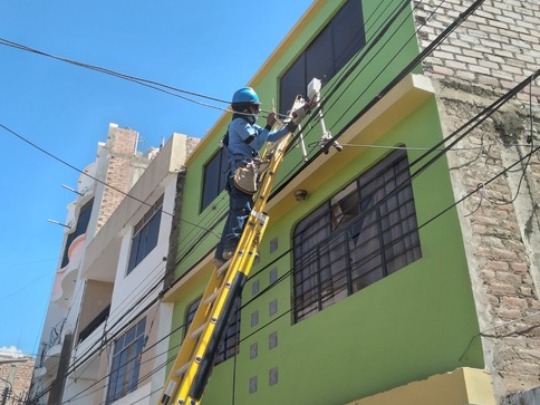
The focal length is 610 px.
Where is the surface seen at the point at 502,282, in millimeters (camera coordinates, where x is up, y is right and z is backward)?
(-755, 2184, -5858)

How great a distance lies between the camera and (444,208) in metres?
6.34

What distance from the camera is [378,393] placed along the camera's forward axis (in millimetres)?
6060

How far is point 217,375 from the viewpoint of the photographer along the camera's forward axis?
9963 mm

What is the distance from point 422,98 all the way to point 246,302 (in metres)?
4.27

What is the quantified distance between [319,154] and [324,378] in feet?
9.45

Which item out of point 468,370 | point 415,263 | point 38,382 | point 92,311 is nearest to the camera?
point 468,370

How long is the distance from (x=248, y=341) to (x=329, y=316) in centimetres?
215

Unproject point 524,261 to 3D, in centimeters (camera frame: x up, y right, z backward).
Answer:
(-58, 251, -615)

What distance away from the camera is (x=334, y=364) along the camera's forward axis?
7054 millimetres

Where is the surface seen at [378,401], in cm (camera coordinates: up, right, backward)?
(-191, 104, -593)

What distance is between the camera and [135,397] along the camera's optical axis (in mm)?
12331

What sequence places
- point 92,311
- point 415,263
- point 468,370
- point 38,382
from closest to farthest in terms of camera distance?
point 468,370 → point 415,263 → point 92,311 → point 38,382

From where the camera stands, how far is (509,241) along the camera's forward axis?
623cm

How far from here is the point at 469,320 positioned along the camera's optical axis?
5578 mm

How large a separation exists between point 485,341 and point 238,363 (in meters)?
4.73

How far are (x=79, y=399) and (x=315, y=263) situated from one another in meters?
12.2

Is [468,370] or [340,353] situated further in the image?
[340,353]

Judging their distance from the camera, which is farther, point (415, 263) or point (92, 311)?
point (92, 311)

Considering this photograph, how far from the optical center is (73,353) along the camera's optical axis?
61.1ft

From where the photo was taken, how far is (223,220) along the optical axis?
11526mm

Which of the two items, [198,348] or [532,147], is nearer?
[198,348]

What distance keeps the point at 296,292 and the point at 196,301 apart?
3.75m
